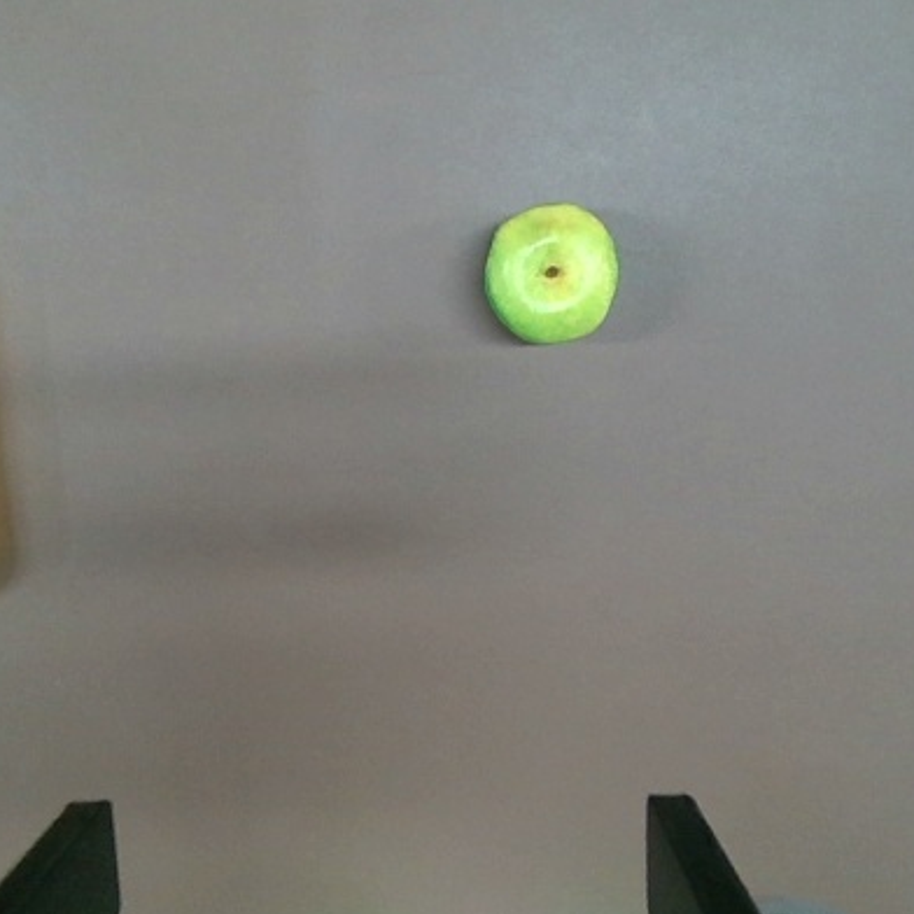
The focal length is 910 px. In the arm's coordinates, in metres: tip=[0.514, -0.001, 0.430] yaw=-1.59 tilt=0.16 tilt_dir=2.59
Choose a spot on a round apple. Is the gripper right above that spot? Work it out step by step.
Round apple: pixel (553, 259)
Spot straight below the gripper: (474, 407)
Gap right in the picture ~ 0.046 m
Gap up in the picture ~ 0.093 m
Picture right, in the arm's axes = (cos(yaw), sin(yaw)) = (cos(-1.59), sin(-1.59)) = (-0.019, -1.000)
Picture up, in the arm's axes = (-sin(yaw), cos(yaw)) = (1.000, -0.019)
Move = gap right * picture right + gap up * picture up = 0.046 * (-0.019, -1.000) + 0.093 * (1.000, -0.019) = (0.092, -0.048) m
New position = tip + move = (0.514, -0.001) + (0.092, -0.048) = (0.606, -0.049) m
Length of the move = sqrt(0.092**2 + (-0.048)**2) = 0.104 m
Lined up (within 0.02 m)? 0.104 >= 0.02, so no
